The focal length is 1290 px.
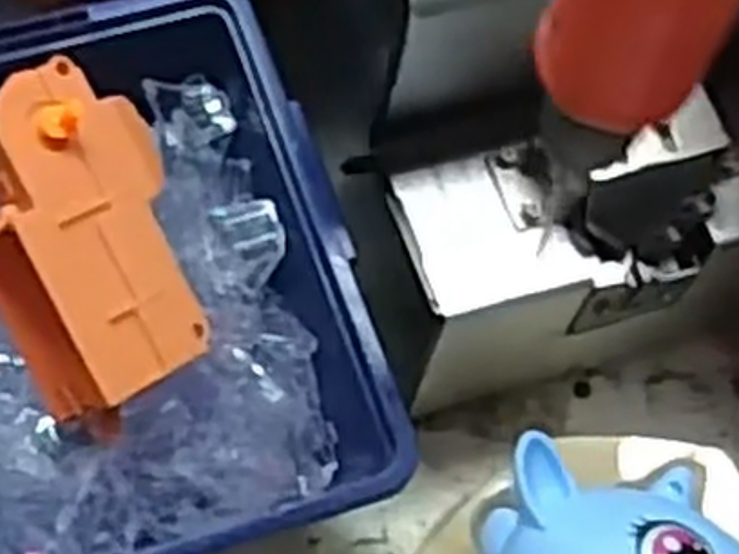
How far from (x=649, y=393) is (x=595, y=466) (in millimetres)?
81

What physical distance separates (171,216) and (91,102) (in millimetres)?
43

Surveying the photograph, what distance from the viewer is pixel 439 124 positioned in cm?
36.0

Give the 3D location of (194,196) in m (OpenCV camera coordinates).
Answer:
(-0.053, -0.025, 0.393)

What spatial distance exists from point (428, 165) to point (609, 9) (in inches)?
4.90

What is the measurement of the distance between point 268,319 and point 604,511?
0.113 m

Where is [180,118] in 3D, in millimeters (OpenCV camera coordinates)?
(-59, -49, 399)

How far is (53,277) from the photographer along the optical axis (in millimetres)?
339

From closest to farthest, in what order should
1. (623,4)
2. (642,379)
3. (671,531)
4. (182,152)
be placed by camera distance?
(623,4) < (671,531) < (182,152) < (642,379)

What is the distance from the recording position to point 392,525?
0.398 meters

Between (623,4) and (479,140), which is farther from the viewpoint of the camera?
(479,140)

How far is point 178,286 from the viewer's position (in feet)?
1.201

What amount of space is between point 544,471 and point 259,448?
0.083 metres

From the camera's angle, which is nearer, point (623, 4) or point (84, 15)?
point (623, 4)

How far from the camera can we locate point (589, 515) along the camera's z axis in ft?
1.063

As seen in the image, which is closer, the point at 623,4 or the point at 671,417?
the point at 623,4

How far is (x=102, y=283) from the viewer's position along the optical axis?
351mm

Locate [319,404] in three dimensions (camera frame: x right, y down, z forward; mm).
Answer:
(-15, 37, 377)

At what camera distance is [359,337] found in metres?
0.361

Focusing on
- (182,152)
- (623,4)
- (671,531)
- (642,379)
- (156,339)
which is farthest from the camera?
(642,379)

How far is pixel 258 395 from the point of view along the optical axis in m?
0.370

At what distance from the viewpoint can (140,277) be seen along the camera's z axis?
14.18 inches

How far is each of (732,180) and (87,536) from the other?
0.693 feet
